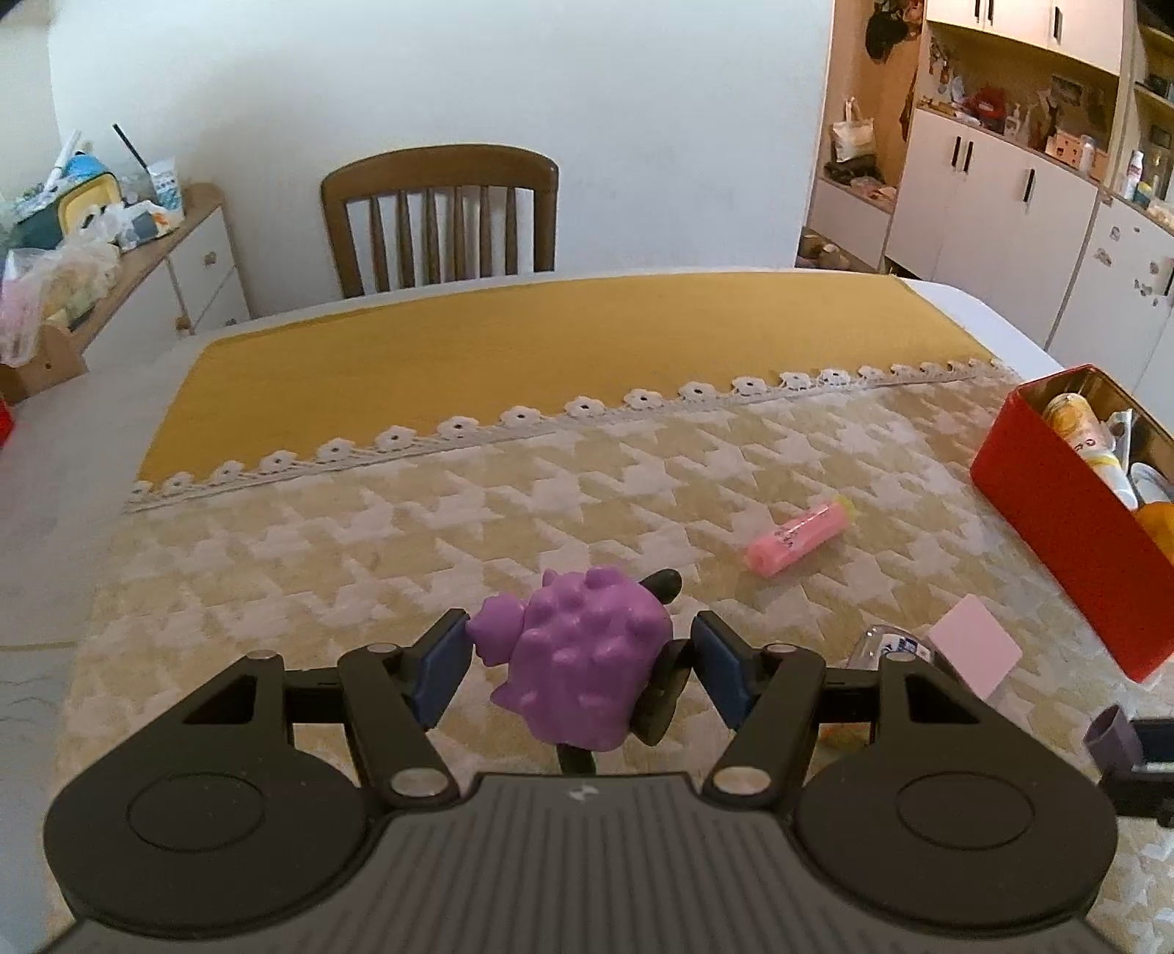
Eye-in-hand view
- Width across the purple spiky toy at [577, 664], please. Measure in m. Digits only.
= 0.045
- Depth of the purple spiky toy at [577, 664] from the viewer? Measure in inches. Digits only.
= 4.9
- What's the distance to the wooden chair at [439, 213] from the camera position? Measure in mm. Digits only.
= 910
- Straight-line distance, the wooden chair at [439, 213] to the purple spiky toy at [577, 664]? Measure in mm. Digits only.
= 998
